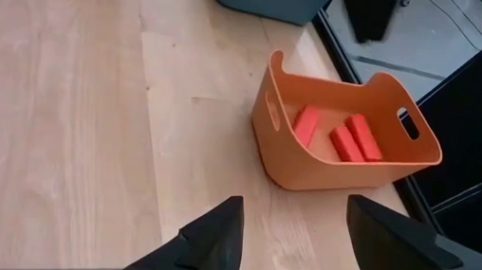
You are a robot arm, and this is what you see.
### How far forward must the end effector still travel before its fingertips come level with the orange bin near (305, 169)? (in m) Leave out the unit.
0.158

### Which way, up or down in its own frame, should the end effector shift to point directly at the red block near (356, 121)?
down

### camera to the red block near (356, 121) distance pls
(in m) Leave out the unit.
0.417

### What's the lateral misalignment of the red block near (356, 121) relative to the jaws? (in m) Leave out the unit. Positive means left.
-0.111

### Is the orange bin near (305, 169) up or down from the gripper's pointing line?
down

